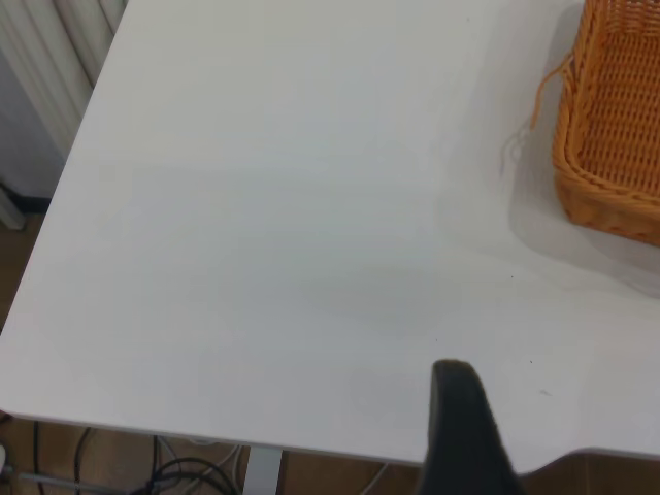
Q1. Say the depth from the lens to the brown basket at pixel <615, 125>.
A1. 55.2 cm

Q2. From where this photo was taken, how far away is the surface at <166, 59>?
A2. 62.5 cm

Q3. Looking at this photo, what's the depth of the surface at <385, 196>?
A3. 54.8 cm

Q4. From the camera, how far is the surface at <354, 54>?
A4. 62.7 cm

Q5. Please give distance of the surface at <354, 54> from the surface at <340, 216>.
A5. 18.7 cm

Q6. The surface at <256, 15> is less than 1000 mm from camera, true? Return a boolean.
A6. true

